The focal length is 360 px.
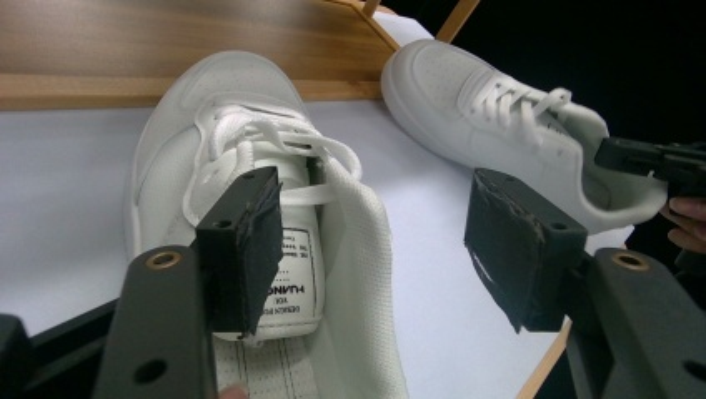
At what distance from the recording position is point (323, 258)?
171mm

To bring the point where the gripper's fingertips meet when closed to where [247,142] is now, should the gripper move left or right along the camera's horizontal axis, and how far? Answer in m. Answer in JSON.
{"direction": "left", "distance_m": 0.048}

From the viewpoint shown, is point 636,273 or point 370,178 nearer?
point 636,273

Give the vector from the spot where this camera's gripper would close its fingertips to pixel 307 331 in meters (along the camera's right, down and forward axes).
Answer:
(-0.029, 0.053, 0.038)

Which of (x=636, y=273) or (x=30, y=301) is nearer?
(x=636, y=273)

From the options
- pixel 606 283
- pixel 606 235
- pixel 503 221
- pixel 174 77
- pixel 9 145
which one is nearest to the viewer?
pixel 606 283

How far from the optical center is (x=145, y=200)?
0.154 metres

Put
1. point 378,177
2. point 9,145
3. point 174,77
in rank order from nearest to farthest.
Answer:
point 9,145 < point 174,77 < point 378,177

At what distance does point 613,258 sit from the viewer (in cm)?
7.1

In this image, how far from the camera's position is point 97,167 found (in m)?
0.203

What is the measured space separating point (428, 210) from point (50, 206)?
258 millimetres

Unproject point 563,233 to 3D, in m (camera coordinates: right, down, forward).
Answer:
(0.044, 0.007, 0.074)

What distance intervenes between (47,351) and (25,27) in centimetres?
27.4

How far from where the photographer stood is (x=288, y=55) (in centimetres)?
37.0

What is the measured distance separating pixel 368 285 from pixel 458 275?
0.576ft

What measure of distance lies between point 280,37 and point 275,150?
11.08 inches

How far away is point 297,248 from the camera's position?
156 mm

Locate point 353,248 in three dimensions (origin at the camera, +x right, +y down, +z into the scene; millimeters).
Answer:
(0, 18, 133)

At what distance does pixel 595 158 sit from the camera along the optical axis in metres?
0.328

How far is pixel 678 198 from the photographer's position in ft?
1.011

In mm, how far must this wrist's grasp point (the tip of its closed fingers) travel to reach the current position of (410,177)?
233

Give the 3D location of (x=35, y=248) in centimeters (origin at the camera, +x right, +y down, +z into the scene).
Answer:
(-14.6, 2.2, 16.5)

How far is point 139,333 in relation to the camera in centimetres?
5.5

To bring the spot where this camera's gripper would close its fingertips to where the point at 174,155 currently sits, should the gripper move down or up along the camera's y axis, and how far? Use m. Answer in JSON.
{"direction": "up", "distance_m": 0.021}

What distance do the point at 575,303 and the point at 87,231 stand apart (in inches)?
8.18

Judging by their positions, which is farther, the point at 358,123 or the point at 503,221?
the point at 358,123

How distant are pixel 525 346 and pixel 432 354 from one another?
0.091 metres
